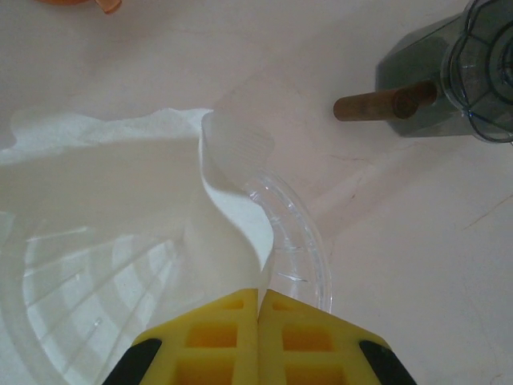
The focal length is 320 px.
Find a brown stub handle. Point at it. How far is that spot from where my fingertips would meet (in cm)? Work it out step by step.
Where the fingertips would meet: pixel (259, 305), depth ≈ 9.4 cm
Brown stub handle: pixel (393, 104), depth ≈ 18.9 cm
Ahead = object depth − fingertip depth = 18.9 − 9.4 = 9.5 cm
Right of the fingertips ≈ 8.2 cm
Down from the fingertips ≈ -8.7 cm
Straight-line distance = √(ahead² + right² + down²) = √(9.5² + 8.2² + (-8.7)²) = 15.3 cm
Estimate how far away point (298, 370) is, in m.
0.058
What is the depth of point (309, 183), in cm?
28.6
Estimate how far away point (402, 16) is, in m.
0.272
